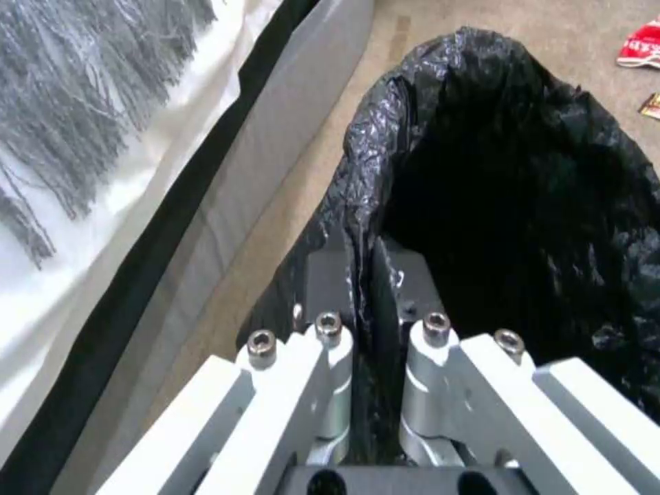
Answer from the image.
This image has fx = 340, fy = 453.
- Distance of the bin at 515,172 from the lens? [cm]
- Depth: 19.2 centimetres.
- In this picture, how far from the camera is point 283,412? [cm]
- 6.8 centimetres.
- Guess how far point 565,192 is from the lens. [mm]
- Maybe 188 millimetres.
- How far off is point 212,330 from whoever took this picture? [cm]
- Roughly 59.5 centimetres from the viewpoint.
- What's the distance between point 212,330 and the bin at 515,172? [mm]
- About 530 millimetres, straight-line.
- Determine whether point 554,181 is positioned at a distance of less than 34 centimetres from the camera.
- Yes
